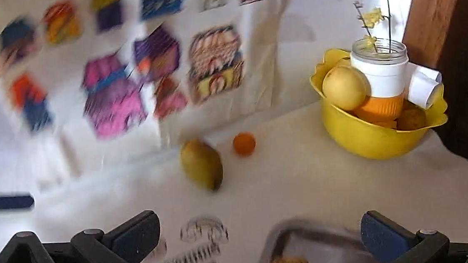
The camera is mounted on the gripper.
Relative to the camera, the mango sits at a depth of 39.5 cm.
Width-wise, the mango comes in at 7.0 cm.
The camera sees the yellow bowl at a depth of 39.3 cm.
